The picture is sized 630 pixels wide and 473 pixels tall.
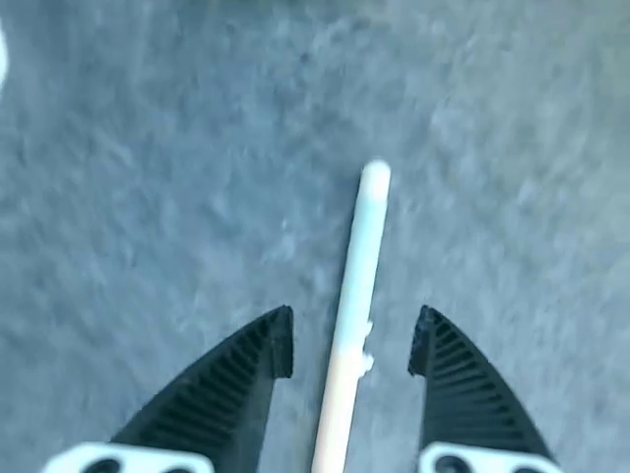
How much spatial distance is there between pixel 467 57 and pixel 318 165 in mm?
76

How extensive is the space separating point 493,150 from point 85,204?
0.539 feet

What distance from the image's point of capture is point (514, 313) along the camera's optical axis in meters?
0.190

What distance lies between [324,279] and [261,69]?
8.7 cm

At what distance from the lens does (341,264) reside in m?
0.181

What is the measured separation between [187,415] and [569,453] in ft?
0.592

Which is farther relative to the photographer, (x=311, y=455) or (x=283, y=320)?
(x=311, y=455)

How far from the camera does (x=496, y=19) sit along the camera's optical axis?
0.602 ft

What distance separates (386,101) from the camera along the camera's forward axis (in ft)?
0.593

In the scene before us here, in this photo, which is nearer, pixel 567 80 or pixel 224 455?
pixel 224 455

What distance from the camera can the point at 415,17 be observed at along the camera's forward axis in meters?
0.180

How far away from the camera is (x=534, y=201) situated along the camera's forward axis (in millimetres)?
189

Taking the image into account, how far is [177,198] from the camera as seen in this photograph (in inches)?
6.81

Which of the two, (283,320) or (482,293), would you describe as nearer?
(283,320)

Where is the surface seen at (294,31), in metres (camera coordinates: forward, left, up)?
(0.176, 0.012, 0.081)

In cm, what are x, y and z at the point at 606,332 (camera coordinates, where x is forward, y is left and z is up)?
(19.5, -12.3, -4.2)

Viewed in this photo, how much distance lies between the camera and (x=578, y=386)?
194 millimetres

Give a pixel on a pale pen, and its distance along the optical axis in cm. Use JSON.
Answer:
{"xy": [366, 226], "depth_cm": 17.7}
